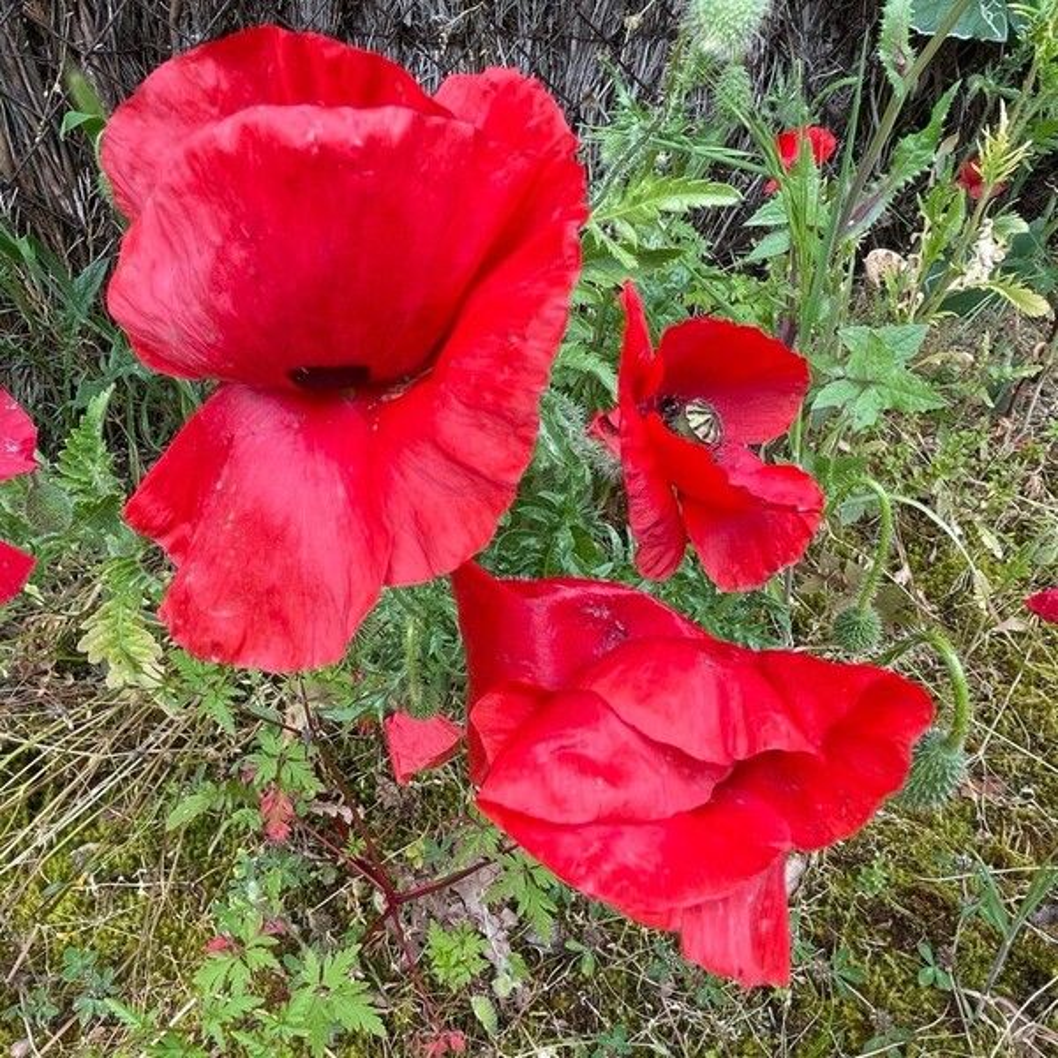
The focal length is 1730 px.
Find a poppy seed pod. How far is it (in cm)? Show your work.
Location: (935, 773)
Edges: (919, 810), (947, 736)
Span in the image = √((947 - 919)² + (810 - 736)²) = 79 px
Real span ≈ 1.9 cm
Depth = focal length × real span / span in the image = 1730 × 1.9 / 79 = 41.6 cm
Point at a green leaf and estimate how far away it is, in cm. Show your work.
Location: (665, 200)
Edges: (593, 214), (737, 189)
Span in the image = √((737 - 593)² + (214 - 189)²) = 146 px
Real span ≈ 3.3 cm
Depth = focal length × real span / span in the image = 1730 × 3.3 / 146 = 39.1 cm
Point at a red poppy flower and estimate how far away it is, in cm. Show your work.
Location: (335, 323)
Edges: (298, 667), (367, 53)
Span in the image = √((367 - 298)² + (667 - 53)²) = 618 px
Real span ≈ 10.3 cm
Depth = focal length × real span / span in the image = 1730 × 10.3 / 618 = 28.8 cm
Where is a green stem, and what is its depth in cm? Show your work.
Location: (880, 547)
Edges: (864, 609), (884, 489)
Span in the image = √((884 - 864)² + (609 - 489)²) = 122 px
Real span ≈ 2.9 cm
Depth = focal length × real span / span in the image = 1730 × 2.9 / 122 = 41.1 cm
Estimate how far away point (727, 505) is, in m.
0.34
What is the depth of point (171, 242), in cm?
28.0
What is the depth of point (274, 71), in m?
0.29
